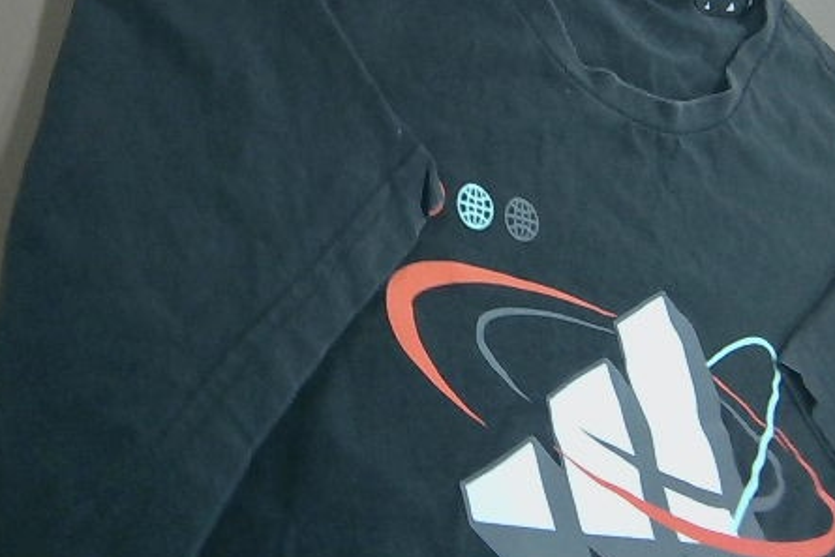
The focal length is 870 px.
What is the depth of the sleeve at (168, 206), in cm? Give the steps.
Physical size ≈ 12.2 cm
Endpoints: (29, 163), (387, 274)
Size in pixels = √((387 - 29)² + (274 - 163)²) = 375 px
Depth = focal length · physical size / size in pixels = 870 · 12.2 / 375 = 28.3 cm
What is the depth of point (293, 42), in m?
0.301
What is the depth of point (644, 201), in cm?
38.8
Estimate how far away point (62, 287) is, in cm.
23.8
